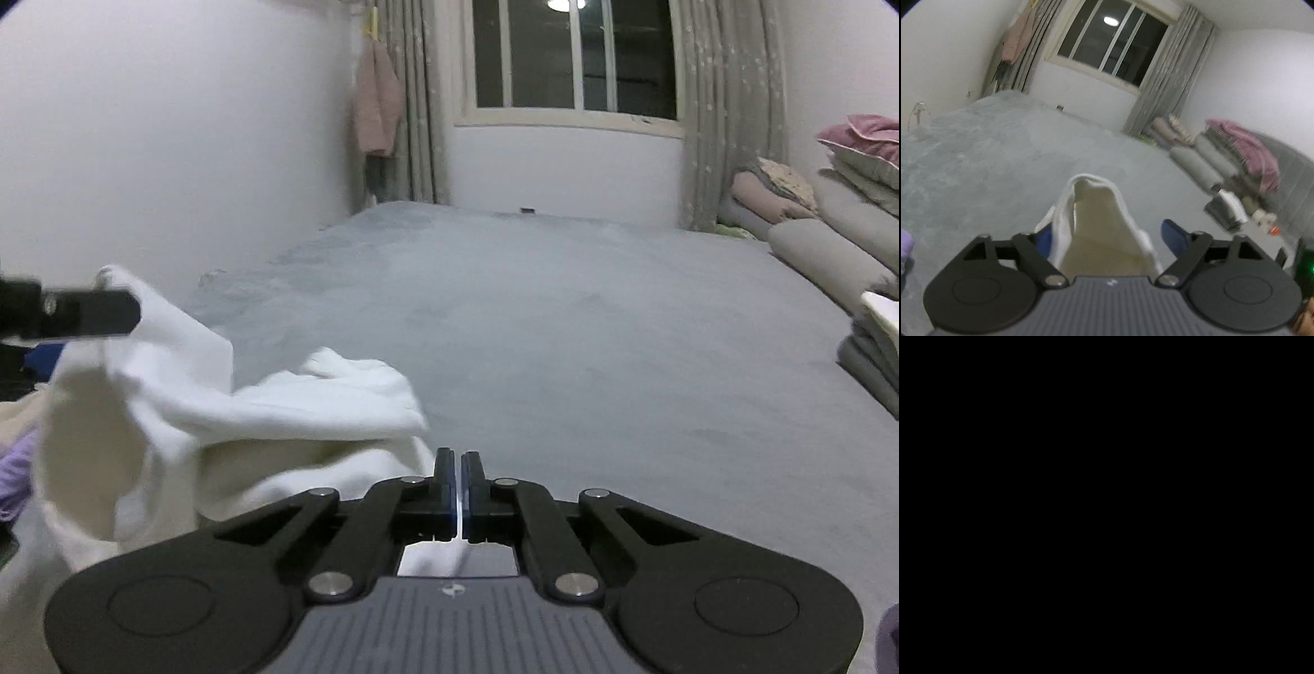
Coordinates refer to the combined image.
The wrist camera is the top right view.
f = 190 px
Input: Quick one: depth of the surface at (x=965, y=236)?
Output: 0.22 meters
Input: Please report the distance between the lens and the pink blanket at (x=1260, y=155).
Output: 0.93 meters
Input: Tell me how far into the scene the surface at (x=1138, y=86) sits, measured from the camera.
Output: 2.61 meters
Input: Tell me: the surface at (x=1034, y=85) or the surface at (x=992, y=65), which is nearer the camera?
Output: the surface at (x=992, y=65)
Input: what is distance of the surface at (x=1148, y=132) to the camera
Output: 2.49 meters
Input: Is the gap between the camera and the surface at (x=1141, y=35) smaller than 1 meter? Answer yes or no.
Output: no
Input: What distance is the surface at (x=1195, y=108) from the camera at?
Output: 2.44 meters
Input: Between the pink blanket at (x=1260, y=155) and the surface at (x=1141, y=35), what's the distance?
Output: 2.39 meters
